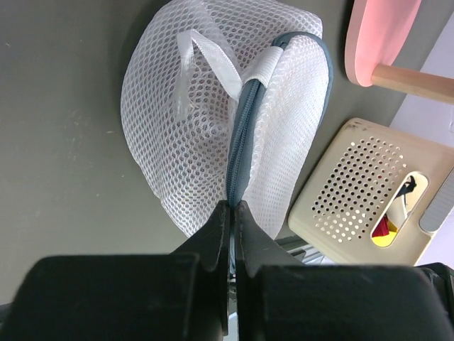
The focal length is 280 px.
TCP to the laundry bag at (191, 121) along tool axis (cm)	3.7
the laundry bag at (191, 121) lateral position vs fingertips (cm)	left 2.3
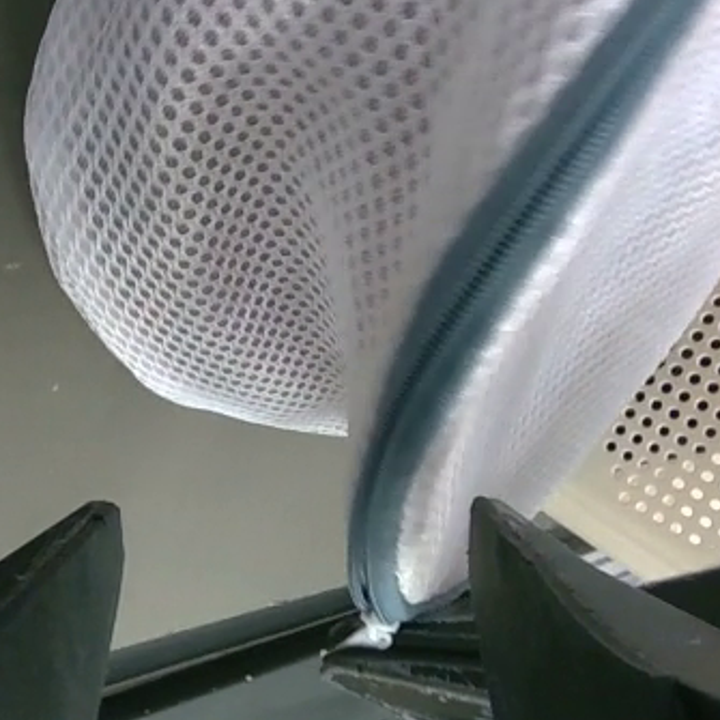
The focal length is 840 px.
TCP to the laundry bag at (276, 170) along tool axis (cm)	4.1
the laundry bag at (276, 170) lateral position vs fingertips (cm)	left 0.3
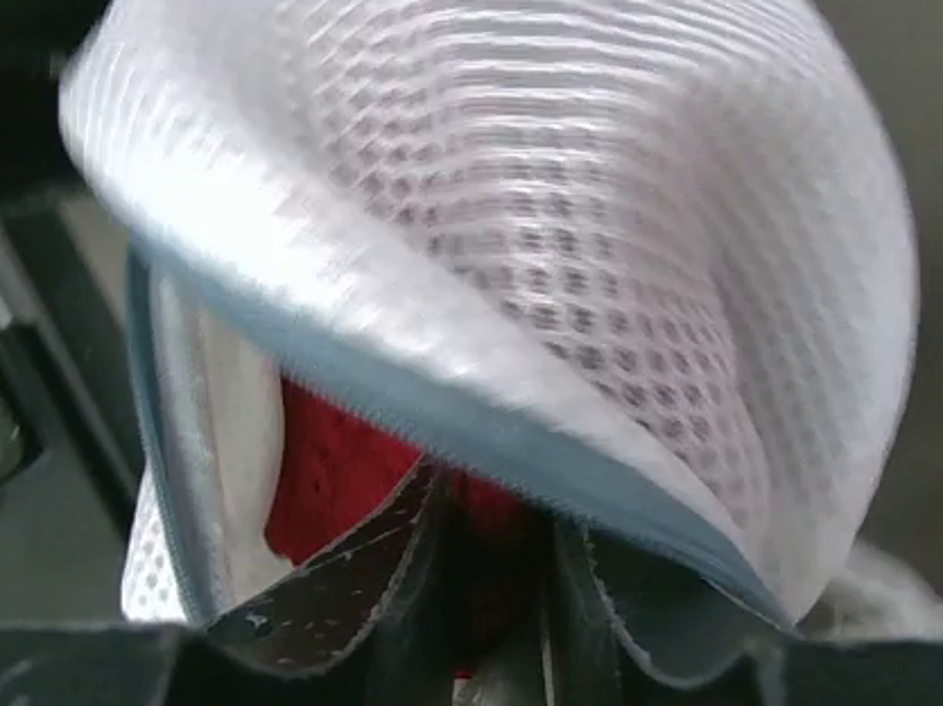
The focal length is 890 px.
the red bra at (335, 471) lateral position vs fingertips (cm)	left 2.8
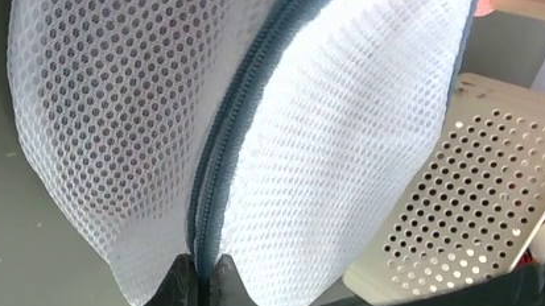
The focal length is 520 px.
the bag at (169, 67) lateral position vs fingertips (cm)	left 1.0
